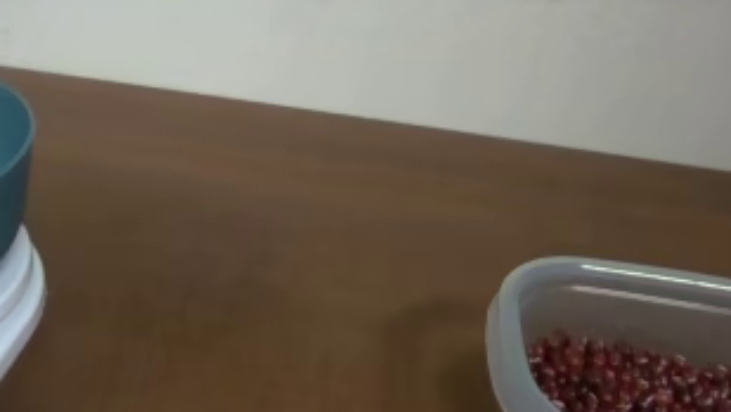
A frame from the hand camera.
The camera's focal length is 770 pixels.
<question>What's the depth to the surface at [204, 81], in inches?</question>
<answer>The camera is 24.8 in from the surface at [204, 81].</answer>
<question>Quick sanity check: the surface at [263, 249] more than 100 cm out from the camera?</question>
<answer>no</answer>
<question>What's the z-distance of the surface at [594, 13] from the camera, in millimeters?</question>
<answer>582 mm.</answer>
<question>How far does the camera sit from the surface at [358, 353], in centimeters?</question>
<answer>Close to 38.3 cm.</answer>
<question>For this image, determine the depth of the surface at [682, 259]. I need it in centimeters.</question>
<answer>The surface at [682, 259] sits about 51.1 cm away.</answer>
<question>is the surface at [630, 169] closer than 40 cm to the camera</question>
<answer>no</answer>
